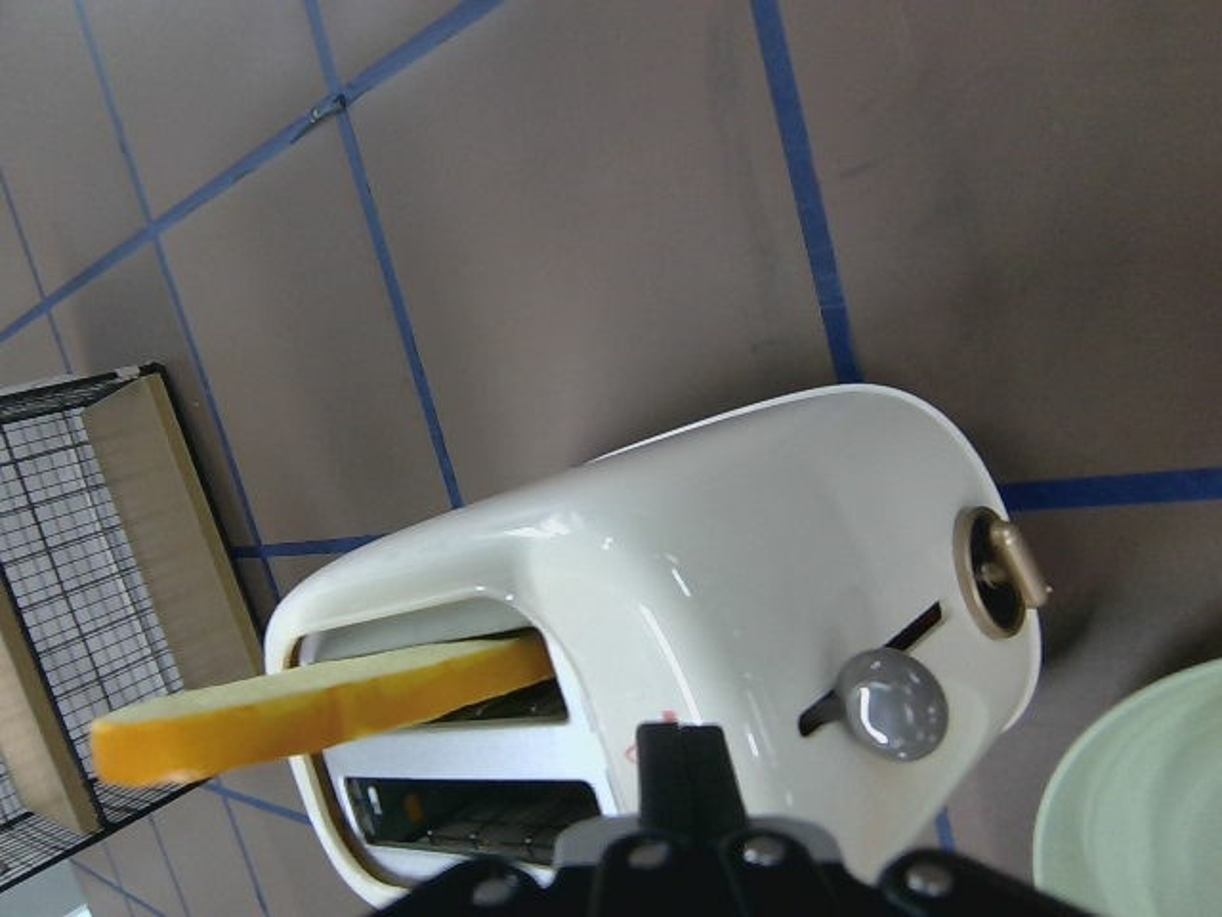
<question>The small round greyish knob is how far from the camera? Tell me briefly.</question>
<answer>The depth is 18.4cm.</answer>
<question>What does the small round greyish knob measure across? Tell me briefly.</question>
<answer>I'd estimate 2.1cm.</answer>
